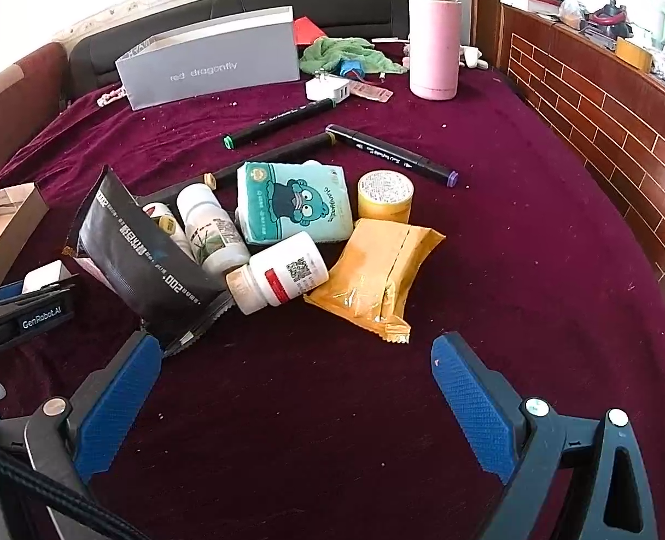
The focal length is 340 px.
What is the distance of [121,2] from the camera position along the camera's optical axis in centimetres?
104.4

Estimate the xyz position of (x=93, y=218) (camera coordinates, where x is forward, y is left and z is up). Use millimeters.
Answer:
(173, 150, 30)

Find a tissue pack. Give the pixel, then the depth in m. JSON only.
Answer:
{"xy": [292, 206], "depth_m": 0.215}

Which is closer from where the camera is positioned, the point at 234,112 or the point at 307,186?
the point at 307,186

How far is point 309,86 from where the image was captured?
0.387 m

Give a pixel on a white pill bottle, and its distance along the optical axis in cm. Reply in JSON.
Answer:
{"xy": [281, 275], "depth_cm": 19.0}

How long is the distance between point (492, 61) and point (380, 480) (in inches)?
62.70

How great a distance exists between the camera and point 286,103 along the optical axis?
1.318 ft

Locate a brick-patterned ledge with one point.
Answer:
(639, 141)

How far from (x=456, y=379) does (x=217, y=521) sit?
135 mm

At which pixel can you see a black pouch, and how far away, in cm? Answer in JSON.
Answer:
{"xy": [147, 256], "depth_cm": 17.1}

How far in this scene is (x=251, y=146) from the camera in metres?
0.336

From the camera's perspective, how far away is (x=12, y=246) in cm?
23.4

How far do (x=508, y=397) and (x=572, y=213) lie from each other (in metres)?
0.264

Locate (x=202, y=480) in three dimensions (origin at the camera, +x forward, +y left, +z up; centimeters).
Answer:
(14.1, 6.3, -11.1)

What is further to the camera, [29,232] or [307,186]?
[29,232]

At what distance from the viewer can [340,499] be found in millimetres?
138

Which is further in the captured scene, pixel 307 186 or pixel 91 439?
pixel 307 186

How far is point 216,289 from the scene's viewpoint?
0.592 feet

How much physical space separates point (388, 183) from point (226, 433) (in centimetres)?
19.3

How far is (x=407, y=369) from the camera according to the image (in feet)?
0.595

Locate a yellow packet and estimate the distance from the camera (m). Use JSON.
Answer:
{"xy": [379, 266], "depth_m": 0.196}
